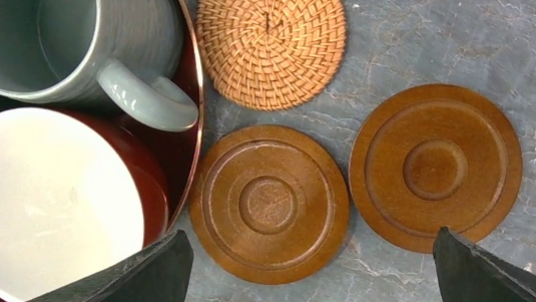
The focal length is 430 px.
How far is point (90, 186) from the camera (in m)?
0.226
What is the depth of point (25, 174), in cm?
22.8
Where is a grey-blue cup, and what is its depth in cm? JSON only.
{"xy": [57, 22], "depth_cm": 28.6}
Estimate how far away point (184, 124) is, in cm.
24.6
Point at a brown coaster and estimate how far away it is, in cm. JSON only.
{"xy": [435, 170], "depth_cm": 28.0}
